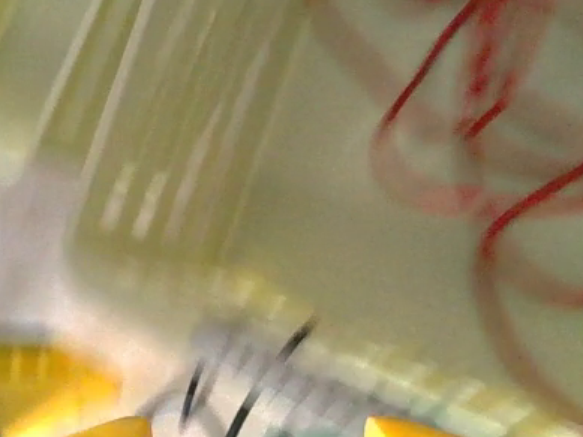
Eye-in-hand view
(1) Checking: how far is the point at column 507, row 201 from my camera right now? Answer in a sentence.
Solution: The point at column 507, row 201 lies at roughly 8 in from the camera.
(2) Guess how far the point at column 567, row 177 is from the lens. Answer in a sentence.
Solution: The distance from the camera to the point at column 567, row 177 is 8 in.
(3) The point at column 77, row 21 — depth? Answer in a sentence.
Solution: The range from the camera to the point at column 77, row 21 is 14 in.
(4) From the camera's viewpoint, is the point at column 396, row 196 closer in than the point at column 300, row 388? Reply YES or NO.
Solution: NO
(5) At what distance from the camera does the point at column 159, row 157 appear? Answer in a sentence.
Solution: In camera coordinates, the point at column 159, row 157 has a depth of 8 in.
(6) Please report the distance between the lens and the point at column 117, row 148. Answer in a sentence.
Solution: The point at column 117, row 148 appears at a camera distance of 8 in.
